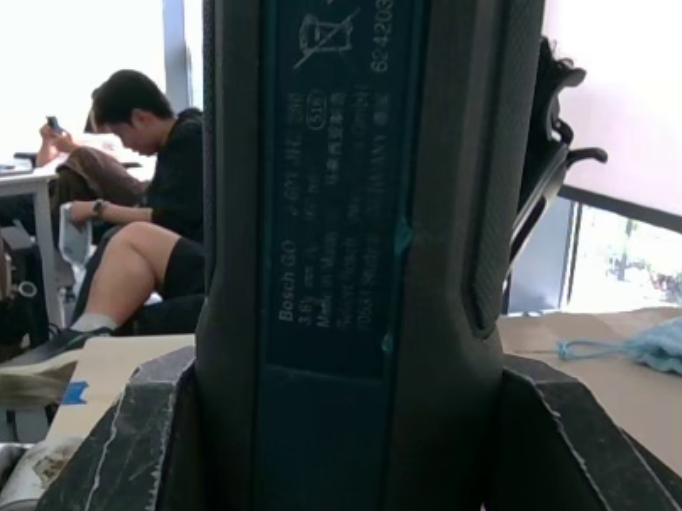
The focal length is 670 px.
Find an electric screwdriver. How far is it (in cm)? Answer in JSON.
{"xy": [373, 17], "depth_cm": 6.0}
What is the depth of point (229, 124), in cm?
6.6
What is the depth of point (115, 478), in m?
0.063
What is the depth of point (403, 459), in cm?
7.4
